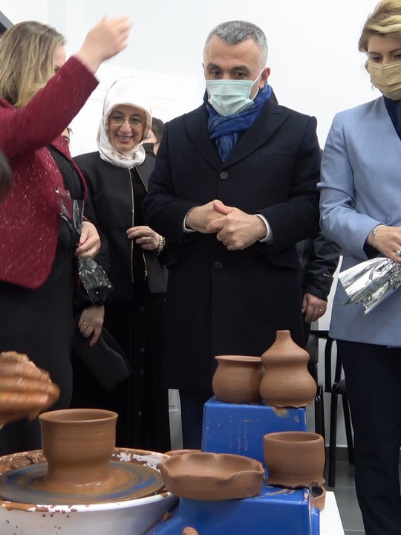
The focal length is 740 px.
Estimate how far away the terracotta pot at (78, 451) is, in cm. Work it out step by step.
Edges: (78, 409), (78, 494)
True size ≈ 14.2 cm
Apparent size = 494 - 409 = 85 px
Depth = focal length · true size / apparent size = 740 · 14.2 / 85 = 123.6 cm
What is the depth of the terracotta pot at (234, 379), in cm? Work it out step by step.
Edges: (212, 379), (261, 379)
True size ≈ 10.3 cm
Apparent size = 261 - 212 = 49 px
Depth = focal length · true size / apparent size = 740 · 10.3 / 49 = 155.6 cm
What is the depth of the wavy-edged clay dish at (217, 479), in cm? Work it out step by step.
Edges: (160, 471), (264, 480)
True size ≈ 15.8 cm
Apparent size = √((264 - 160)² + (480 - 471)²) = 104 px
Depth = focal length · true size / apparent size = 740 · 15.8 / 104 = 112.4 cm
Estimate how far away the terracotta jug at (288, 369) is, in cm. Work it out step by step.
Edges: (288, 330), (288, 407)
True size ≈ 15.3 cm
Apparent size = 407 - 330 = 77 px
Depth = focal length · true size / apparent size = 740 · 15.3 / 77 = 147.0 cm
